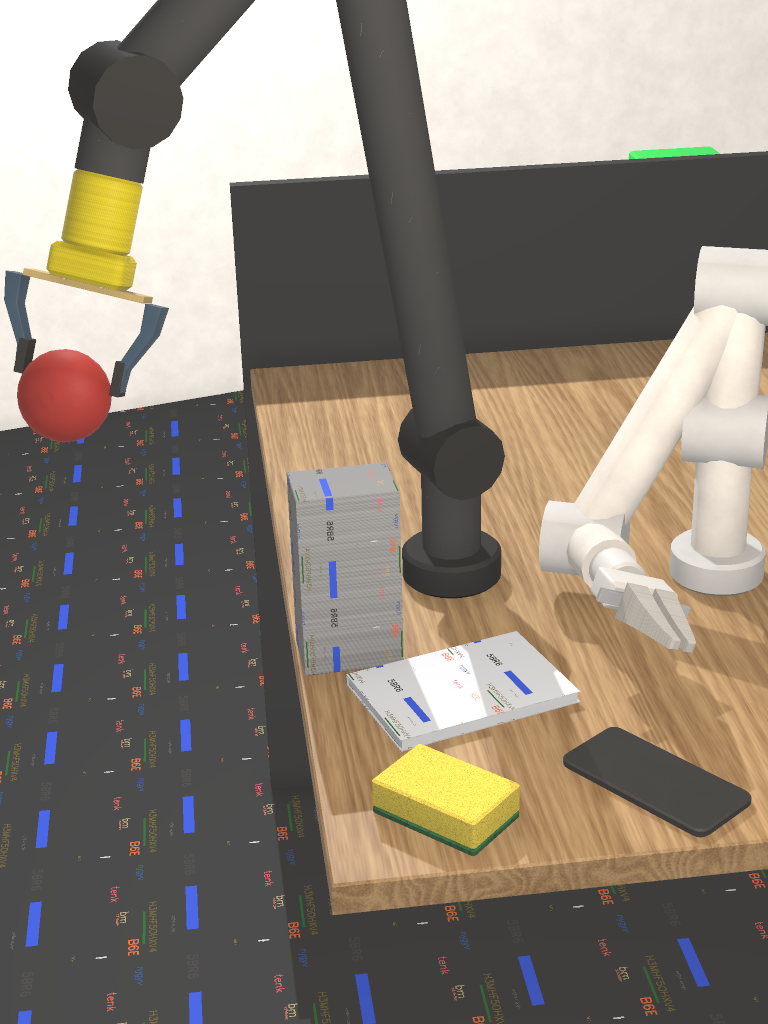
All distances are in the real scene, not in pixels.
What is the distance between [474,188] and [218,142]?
1756 millimetres

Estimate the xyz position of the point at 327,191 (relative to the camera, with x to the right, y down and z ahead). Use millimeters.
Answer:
(-74, -421, 2138)

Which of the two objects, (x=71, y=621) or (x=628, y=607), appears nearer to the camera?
(x=628, y=607)

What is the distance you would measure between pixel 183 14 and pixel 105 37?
2.391 meters

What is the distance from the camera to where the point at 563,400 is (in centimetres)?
209.8

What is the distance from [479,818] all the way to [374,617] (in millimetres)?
290

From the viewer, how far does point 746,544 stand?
1645 millimetres

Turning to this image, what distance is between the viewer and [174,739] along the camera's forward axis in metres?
2.668

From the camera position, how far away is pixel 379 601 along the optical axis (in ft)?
4.877

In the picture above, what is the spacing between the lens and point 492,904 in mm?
2275

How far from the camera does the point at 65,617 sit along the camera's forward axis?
3.045m

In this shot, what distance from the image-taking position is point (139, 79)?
4.394 ft

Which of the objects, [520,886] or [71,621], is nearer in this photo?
[520,886]

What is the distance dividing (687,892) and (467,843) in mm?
1126

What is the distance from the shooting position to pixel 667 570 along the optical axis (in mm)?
1674

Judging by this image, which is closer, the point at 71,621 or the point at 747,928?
the point at 747,928

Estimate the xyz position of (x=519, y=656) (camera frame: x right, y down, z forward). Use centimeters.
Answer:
(12.5, 13.4, 150.6)
